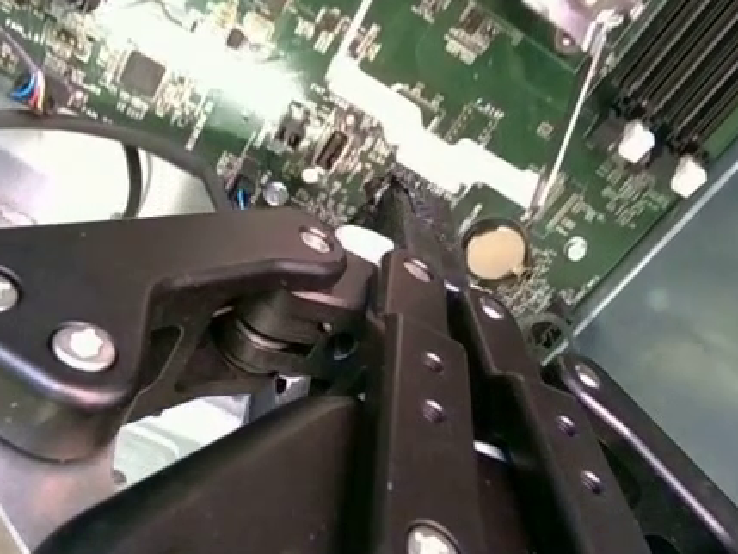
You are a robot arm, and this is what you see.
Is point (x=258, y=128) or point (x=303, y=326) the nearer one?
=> point (x=303, y=326)
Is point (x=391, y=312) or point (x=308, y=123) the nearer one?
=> point (x=391, y=312)
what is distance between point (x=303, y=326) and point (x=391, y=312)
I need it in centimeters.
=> 1.5 cm
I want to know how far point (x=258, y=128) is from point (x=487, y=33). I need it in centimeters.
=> 7.3 cm
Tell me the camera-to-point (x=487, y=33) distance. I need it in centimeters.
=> 19.3 cm
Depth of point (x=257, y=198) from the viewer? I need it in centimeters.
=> 22.1 cm
